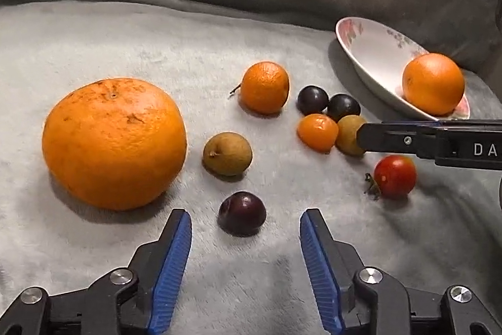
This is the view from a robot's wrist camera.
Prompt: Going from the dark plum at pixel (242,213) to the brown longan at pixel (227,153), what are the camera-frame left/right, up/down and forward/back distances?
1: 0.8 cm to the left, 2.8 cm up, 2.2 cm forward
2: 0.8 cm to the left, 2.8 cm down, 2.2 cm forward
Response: 1

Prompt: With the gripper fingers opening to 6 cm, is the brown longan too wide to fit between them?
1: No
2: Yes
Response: 1

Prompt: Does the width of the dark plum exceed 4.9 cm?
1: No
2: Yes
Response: 1

